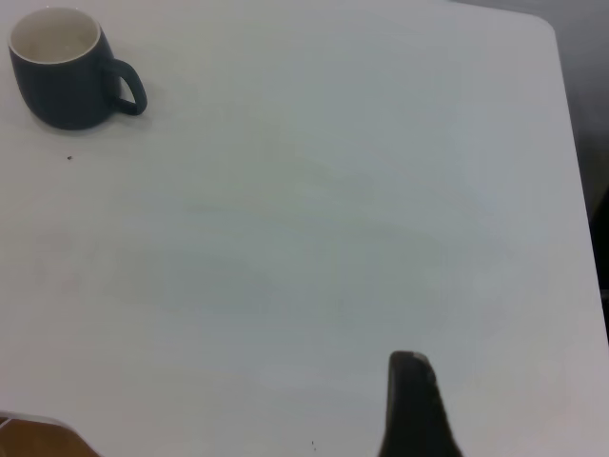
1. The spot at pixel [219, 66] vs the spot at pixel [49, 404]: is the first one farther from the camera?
yes
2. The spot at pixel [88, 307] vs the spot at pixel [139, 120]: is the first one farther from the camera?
no
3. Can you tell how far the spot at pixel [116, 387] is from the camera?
18.2 inches
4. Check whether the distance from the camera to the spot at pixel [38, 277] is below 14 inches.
no
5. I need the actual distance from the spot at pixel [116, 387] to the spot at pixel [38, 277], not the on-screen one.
4.8 inches
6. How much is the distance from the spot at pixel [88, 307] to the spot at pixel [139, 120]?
8.2 inches
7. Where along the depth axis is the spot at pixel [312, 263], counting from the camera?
20.9 inches
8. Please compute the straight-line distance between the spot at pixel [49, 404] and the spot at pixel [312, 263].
9.6 inches
